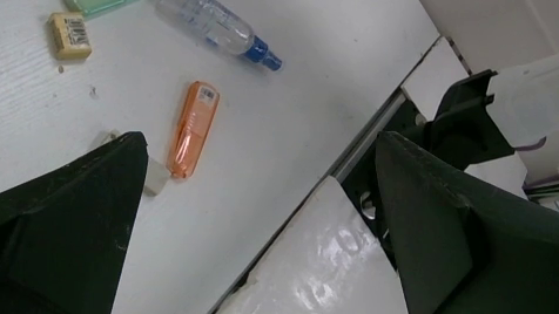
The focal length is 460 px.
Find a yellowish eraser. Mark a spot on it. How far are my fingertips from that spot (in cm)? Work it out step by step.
Where the fingertips would meet: at (257, 141), depth: about 14.9 cm
Yellowish eraser: at (67, 25), depth: about 32.9 cm
Ahead = object depth - fingertip depth = 32.9 - 14.9 = 18.0 cm
Right of the fingertips: about -14.4 cm
Down from the fingertips: about -6.4 cm
Straight-line distance = sqrt(ahead^2 + right^2 + down^2) = sqrt(18.0^2 + (-14.4)^2 + (-6.4)^2) = 23.9 cm
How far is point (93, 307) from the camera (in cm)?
10.6
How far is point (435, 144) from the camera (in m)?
0.453
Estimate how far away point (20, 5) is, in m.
0.325
